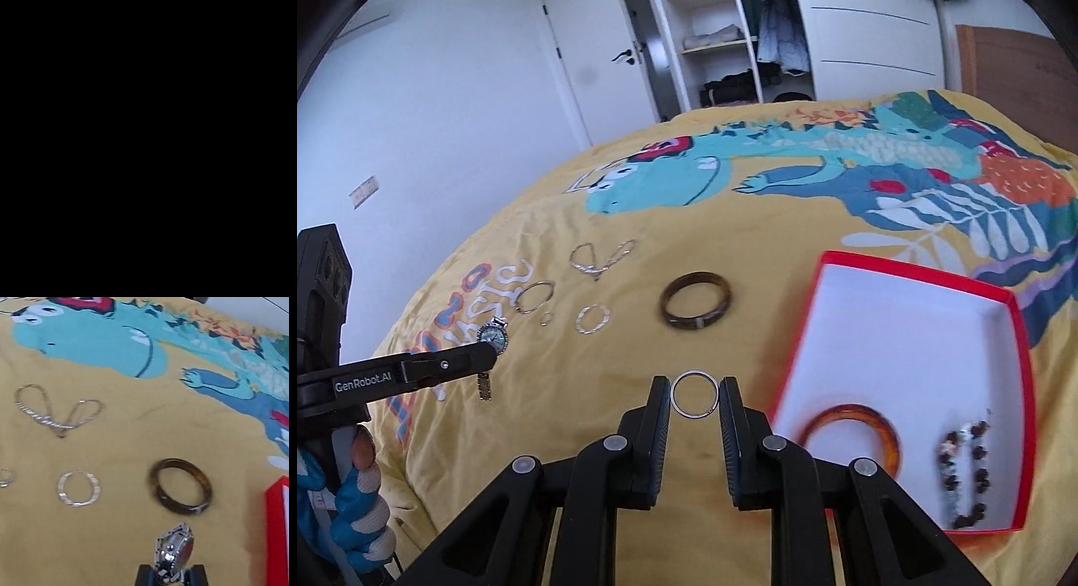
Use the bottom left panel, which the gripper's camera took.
distance from the box at 276,514 to the silver wristwatch at 173,550 is roughly 22.8 centimetres
The estimated depth of the silver wristwatch at 173,550 from the camera is 11.4 centimetres.
Pixel 223,400 appears at a camera distance of 47.8 centimetres.
Measured from the camera, the farther of pixel 128,483 and pixel 278,473 is pixel 278,473.
